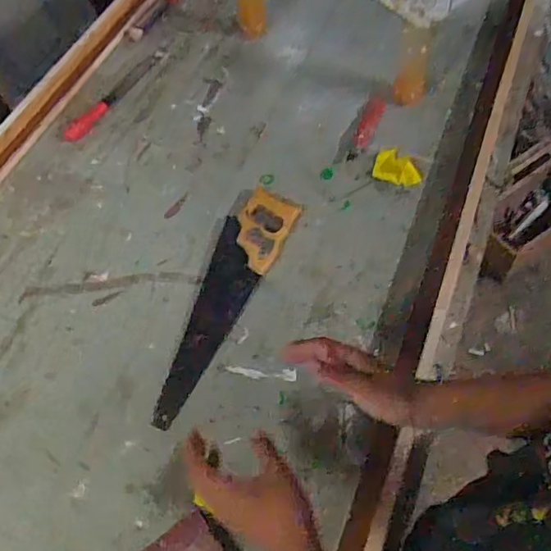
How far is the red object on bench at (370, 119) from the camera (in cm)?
99.9
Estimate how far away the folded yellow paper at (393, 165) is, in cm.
94.6
